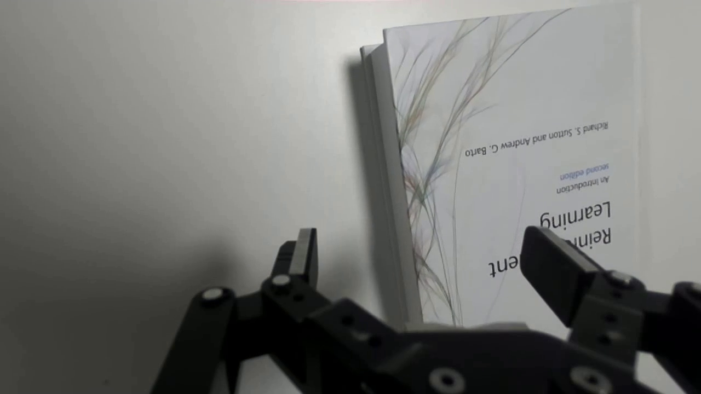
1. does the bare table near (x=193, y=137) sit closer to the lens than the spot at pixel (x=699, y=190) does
Yes.
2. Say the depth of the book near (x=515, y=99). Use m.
0.226 meters.
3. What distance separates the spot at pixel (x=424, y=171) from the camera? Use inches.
8.5 inches.
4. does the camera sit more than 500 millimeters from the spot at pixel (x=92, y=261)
No.
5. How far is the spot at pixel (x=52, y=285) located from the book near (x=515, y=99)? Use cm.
28.5 centimeters.
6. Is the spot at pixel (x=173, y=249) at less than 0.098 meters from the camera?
No.
